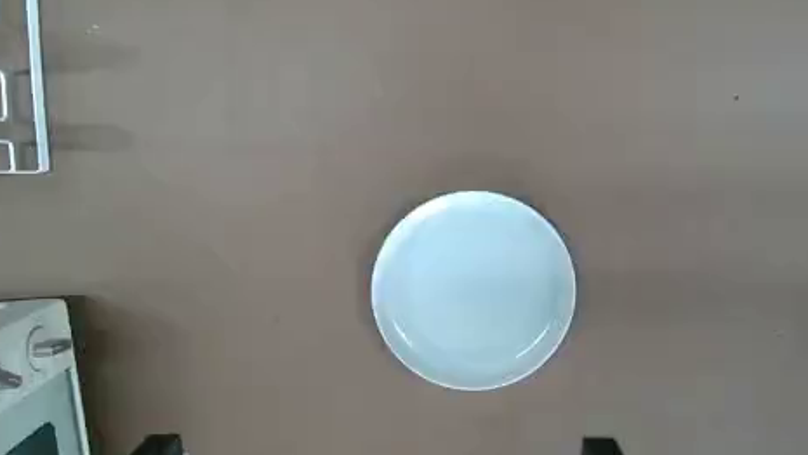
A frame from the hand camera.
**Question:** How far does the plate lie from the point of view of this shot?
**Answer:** about 620mm

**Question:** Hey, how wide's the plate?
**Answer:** about 183mm

